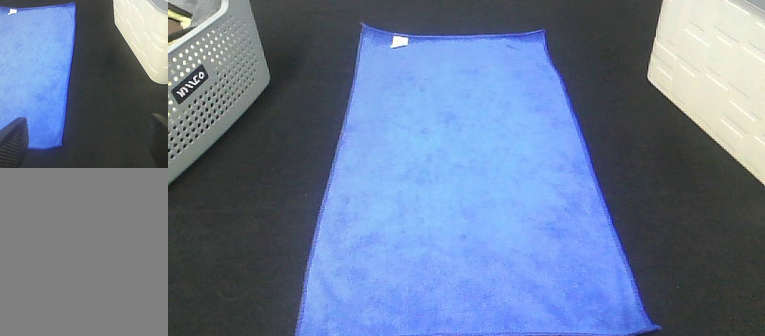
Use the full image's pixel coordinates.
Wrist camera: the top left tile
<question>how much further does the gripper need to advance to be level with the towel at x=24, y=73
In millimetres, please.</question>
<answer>roughly 386 millimetres</answer>
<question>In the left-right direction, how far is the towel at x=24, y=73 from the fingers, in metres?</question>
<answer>left by 0.163 metres</answer>
